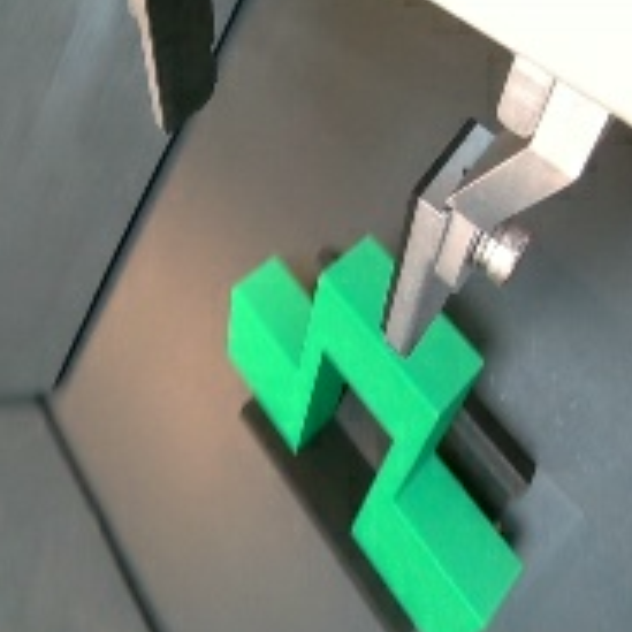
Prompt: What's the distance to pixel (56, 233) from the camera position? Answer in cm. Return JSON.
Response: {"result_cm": 36.8}

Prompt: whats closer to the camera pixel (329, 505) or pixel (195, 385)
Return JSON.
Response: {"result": "pixel (329, 505)"}

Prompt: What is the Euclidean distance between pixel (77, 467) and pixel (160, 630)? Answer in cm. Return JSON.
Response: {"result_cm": 11.5}

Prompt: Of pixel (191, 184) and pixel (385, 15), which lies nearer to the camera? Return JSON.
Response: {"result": "pixel (385, 15)"}

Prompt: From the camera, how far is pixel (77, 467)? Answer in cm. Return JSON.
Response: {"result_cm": 40.2}

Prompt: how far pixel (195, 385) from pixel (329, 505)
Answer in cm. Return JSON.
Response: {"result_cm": 12.3}

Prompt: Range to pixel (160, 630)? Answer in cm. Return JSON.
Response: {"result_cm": 36.3}

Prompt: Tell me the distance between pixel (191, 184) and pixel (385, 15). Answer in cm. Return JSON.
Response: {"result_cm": 14.8}

